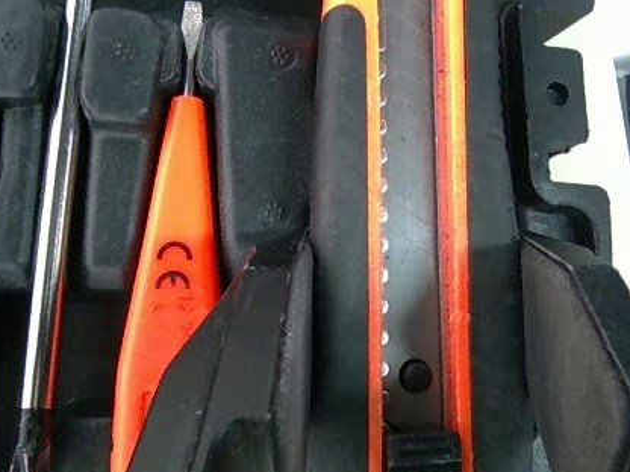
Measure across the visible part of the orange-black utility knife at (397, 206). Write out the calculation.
True size ~ 3.6 cm
Endpoints: (313, 205), (514, 209)
Apparent size = sqrt((514 - 313)**2 + (209 - 205)**2) = 201 px
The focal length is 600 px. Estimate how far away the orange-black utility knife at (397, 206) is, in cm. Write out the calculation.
Depth = focal length * true size / apparent size = 600 * 3.6 / 201 = 10.7 cm
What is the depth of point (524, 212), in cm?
10.8
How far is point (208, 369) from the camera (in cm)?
7.0
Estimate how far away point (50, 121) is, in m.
0.100
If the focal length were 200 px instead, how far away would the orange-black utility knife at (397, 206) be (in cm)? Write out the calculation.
Depth = focal length * true size / apparent size = 200 * 3.6 / 201 = 3.6 cm
